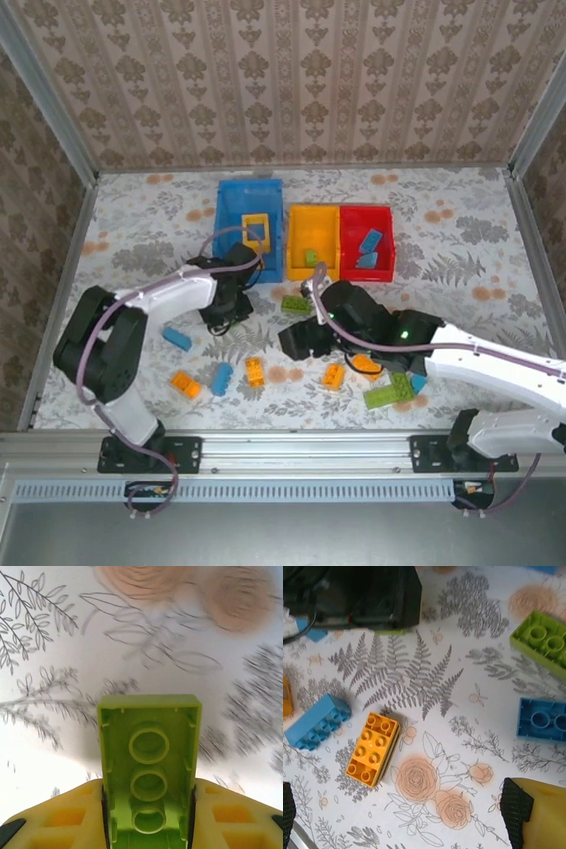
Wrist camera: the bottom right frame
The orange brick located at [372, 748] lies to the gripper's left.
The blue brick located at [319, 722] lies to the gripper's left.
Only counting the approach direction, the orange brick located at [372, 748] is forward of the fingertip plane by 14.8 cm.
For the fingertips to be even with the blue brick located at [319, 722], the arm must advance 17.5 cm.
